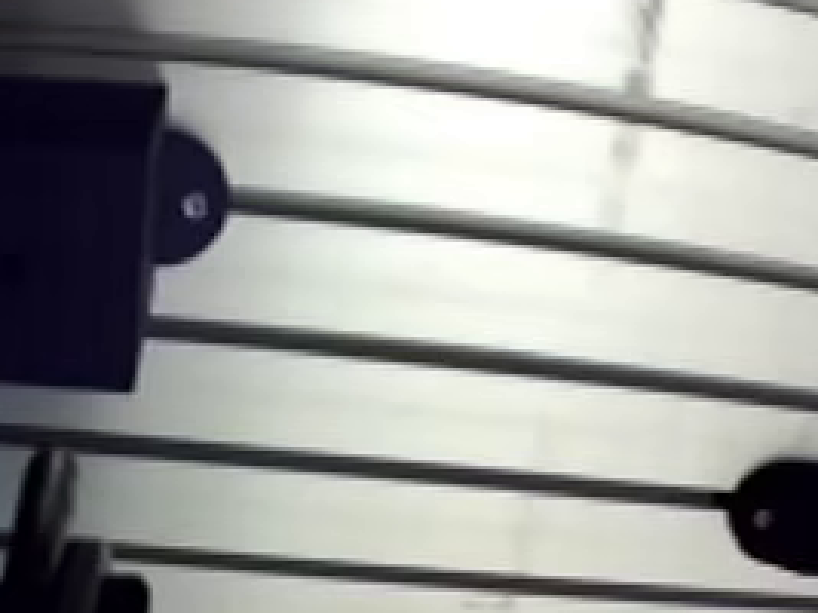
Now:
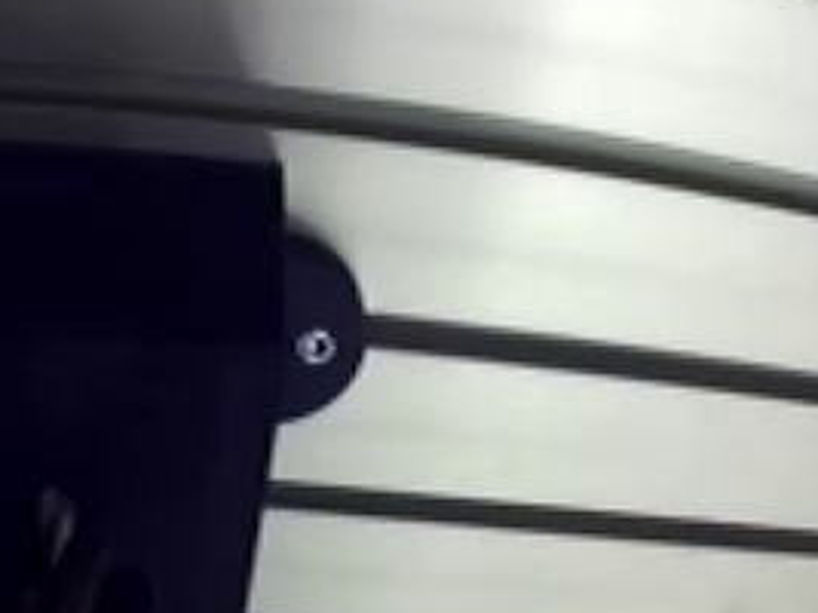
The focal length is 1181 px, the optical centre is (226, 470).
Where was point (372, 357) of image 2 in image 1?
[232, 219]
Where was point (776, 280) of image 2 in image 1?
[523, 155]
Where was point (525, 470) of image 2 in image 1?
[359, 307]
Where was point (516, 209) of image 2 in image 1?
[330, 111]
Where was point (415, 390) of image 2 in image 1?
[272, 245]
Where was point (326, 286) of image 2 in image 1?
[201, 164]
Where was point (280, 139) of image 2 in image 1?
[165, 68]
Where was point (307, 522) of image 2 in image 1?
[206, 352]
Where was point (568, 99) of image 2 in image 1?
[353, 32]
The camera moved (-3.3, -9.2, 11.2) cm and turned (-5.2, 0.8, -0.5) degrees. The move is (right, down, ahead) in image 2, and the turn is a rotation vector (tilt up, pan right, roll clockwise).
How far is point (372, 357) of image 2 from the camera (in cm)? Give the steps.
Match in image 1: (232, 219)
Lens distortion: small
Corrected for the turn = (232, 219) rotated by (5.2, -0.8, 0.5) degrees = (218, 104)
Shift in y = 104 - 357 = -253 px
Pixels from centre = 104 - 470 = -366 px
Depth = (focal length * move down - pixels from centre * move ahead) / shift = (1181 * (-9.2) - (-366) * 11.2) / (-253) = (-10865.2 - (-4099.2)) / (-253) = -6766 / (-253) = 26.7 cm
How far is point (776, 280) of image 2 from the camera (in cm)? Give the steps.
Match in image 1: (523, 155)
Lens distortion: too large to triangulate
Depth by eye: about 24.6 cm
